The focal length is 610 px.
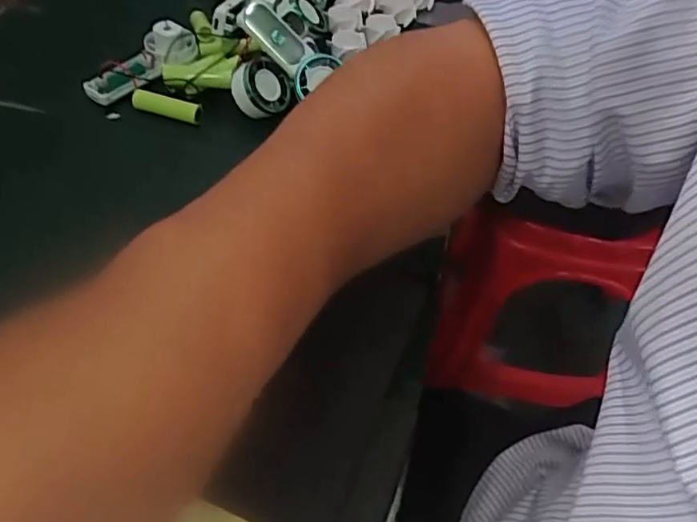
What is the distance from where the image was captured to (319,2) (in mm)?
513

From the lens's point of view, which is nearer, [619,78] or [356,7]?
[619,78]

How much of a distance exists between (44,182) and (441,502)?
0.43 meters

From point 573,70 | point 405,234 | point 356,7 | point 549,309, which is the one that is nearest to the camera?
point 405,234

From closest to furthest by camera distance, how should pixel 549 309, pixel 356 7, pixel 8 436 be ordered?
pixel 8 436, pixel 356 7, pixel 549 309

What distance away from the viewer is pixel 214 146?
44.0 cm

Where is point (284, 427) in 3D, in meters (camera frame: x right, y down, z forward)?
(-0.032, 0.082, 0.300)

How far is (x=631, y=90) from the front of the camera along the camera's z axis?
10.67 inches

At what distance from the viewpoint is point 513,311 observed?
1168mm

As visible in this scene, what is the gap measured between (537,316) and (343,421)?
938mm

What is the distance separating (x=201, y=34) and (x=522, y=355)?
0.91m

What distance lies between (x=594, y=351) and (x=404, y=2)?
852 millimetres

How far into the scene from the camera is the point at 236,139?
0.45 meters

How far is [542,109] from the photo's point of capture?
11.43 inches

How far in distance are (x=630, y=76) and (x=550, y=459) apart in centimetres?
29.0

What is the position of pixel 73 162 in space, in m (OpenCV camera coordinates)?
(-0.203, -0.073, 0.450)

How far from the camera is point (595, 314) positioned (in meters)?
1.16

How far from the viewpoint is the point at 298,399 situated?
30.0 cm

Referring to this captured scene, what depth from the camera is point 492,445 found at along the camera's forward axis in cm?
55.9

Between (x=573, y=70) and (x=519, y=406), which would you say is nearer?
(x=573, y=70)

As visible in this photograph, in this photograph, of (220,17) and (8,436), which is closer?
(8,436)

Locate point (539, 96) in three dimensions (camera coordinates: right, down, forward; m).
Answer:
(0.091, -0.078, 0.290)

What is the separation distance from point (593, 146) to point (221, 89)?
0.874 ft
